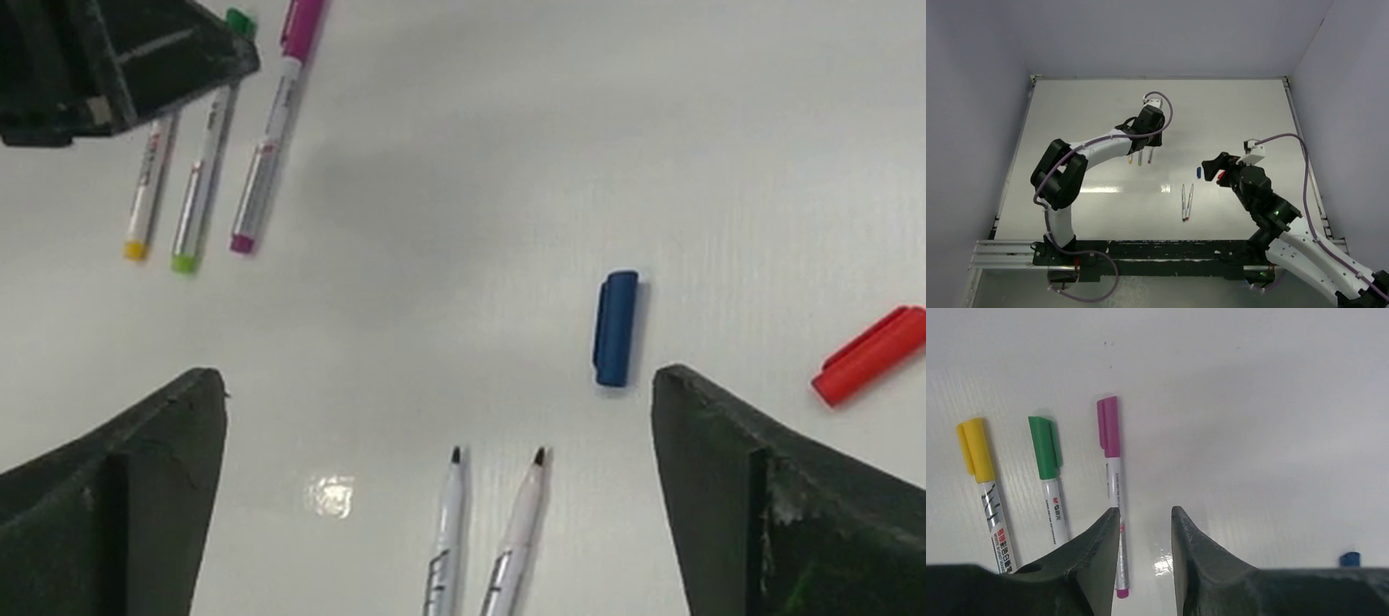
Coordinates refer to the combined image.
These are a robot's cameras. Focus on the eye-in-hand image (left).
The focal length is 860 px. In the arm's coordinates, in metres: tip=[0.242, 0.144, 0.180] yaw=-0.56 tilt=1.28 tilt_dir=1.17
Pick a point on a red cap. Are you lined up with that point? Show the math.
Red cap: pixel (879, 356)
Where the gripper would land if lowered straight down: (671, 487)
Offset right in the image ≈ 0.069 m
Offset up in the image ≈ 0.035 m
Image right, in the arm's axes = (cos(yaw), sin(yaw)) = (cos(-0.56), sin(-0.56)) = (0.847, -0.531)
Image up, in the arm's axes = (-sin(yaw), cos(yaw)) = (0.531, 0.847)
Move = offset right * image right + offset up * image up = 0.069 * (0.847, -0.531) + 0.035 * (0.531, 0.847) = (0.077, -0.007) m
Goal = tip + move = (0.242, 0.144) + (0.077, -0.007) = (0.319, 0.137) m
Length of the move = sqrt(0.077^2 + (-0.007)^2) = 0.077 m
Lined up (within 0.02 m)? 0.077 >= 0.02, so no
